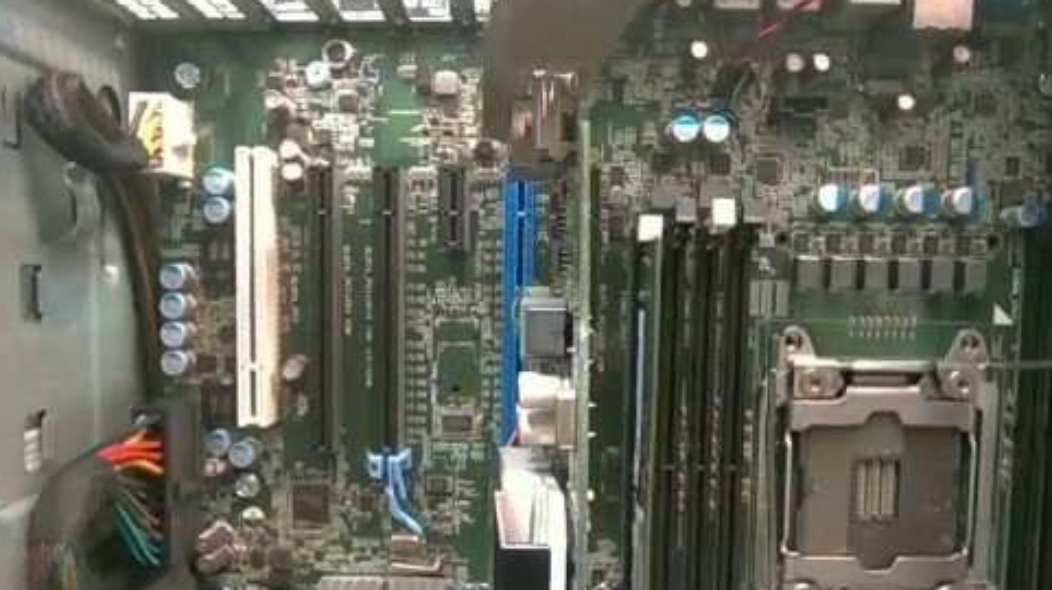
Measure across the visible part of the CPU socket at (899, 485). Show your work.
Actual size ≈ 7.6 cm
Endpoints: (757, 482), (991, 488)
Size in the image = √((991 − 757)² + (488 − 482)²) = 234 px
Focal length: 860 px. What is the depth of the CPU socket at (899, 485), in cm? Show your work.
Distance = focal length × actual size / size in the image = 860 × 7.6 / 234 = 27.9 cm
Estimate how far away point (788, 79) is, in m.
0.265
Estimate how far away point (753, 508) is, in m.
0.275
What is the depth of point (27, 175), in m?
0.216
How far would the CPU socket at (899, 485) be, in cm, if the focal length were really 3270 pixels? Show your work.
Distance = focal length × actual size / size in the image = 3270 × 7.6 / 234 = 106.2 cm
